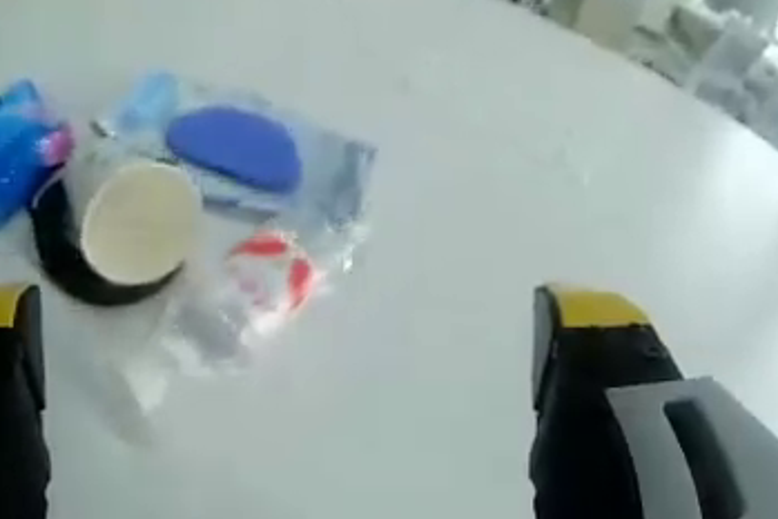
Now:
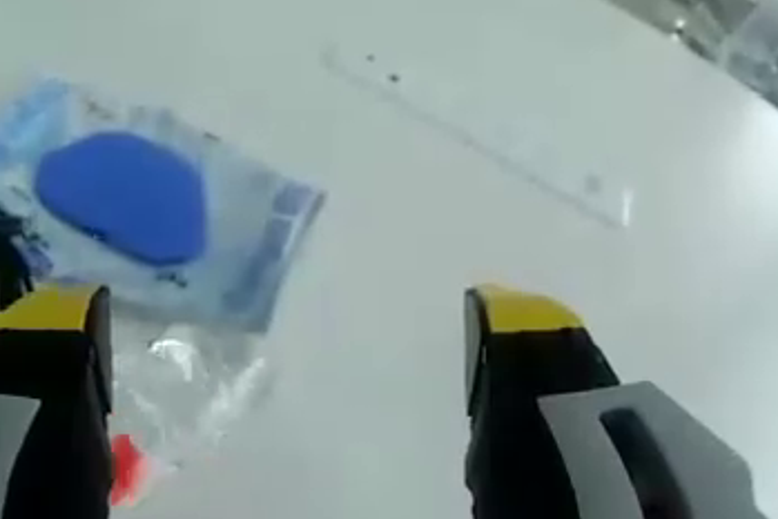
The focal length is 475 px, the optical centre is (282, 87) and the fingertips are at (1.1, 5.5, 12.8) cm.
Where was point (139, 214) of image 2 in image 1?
[252, 156]
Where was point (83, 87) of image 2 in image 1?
[186, 75]
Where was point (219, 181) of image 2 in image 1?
[303, 138]
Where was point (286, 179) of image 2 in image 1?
[348, 138]
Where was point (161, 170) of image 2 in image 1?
[260, 130]
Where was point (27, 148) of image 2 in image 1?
[157, 115]
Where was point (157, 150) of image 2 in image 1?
[255, 117]
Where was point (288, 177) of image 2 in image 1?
[349, 137]
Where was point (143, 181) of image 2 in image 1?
[248, 136]
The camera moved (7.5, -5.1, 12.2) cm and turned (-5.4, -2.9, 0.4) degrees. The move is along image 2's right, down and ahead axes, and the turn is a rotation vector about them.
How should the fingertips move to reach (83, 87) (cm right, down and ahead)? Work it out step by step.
Match in image 1: (186, 75)
Lens distortion: too large to triangulate
Estimated depth: about 32.5 cm
Right of the camera: about -14.5 cm
Down from the camera: about 0.1 cm
From the fingertips = (right, down, depth) - fingertips = (-14.5, 0.1, 32.5) - (1.1, 5.5, 12.8) = (-15.6, -5.4, 19.7) cm
Is that point where the fingertips would close? no
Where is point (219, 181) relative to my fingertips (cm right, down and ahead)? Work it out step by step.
Match in image 1: (303, 138)
Lens distortion: small
Without the rotation = (303, 138) rotated by (5.4, 2.9, -0.4) degrees = (327, 93)
Shift in x = 327 - 219 = 108 px
Pixels from centre = 327 - 282 = 45 px
Depth = (focal length * move right - pixels from centre * move ahead) / shift = (475 * 7.5 - 45 * 12.2) / 108 = (3562.5 - 549) / 108 = 3013.5 / 108 = 27.9 cm
Right of the camera: about -3.7 cm
Down from the camera: about 5.7 cm
From the fingertips = (right, down, depth) - fingertips = (-3.7, 5.7, 27.9) - (1.1, 5.5, 12.8) = (-4.8, 0.2, 15.1) cm
Is that point where the fingertips would close? no
